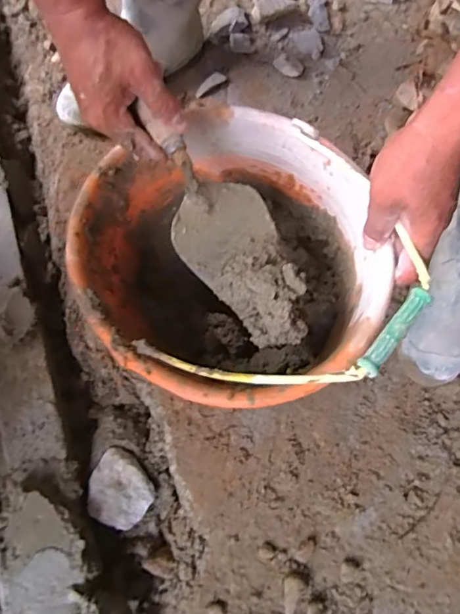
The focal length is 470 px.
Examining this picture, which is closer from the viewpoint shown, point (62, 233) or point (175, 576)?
point (175, 576)

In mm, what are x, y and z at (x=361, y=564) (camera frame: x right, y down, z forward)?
(156, 304, 559)

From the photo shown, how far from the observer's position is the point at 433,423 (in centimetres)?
61.6

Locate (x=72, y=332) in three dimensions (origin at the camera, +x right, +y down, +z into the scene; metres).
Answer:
(-0.215, 0.035, 0.648)

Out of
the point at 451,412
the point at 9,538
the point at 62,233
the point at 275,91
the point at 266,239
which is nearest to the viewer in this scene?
the point at 266,239

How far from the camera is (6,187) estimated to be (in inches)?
28.03

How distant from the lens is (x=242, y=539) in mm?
567

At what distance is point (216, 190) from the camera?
0.457m

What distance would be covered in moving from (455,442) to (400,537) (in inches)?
5.45

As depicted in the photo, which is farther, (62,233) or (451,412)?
(62,233)

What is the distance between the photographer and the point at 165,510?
59.6 centimetres

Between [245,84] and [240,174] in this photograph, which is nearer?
[240,174]

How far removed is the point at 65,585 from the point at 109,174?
0.441 meters

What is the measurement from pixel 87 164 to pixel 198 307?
12.25 inches

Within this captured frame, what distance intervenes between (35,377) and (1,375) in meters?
0.044

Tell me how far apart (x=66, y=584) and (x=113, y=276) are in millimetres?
338

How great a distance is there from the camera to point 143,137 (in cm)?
41.1

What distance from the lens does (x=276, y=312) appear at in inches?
15.58

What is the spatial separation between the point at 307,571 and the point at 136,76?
55.0 centimetres

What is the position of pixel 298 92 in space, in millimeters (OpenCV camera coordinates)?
(109, -342, 754)

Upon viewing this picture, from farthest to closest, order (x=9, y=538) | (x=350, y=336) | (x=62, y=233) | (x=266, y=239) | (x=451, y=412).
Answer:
(x=62, y=233)
(x=451, y=412)
(x=9, y=538)
(x=266, y=239)
(x=350, y=336)

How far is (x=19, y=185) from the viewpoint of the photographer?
0.733m

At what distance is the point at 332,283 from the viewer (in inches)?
21.22
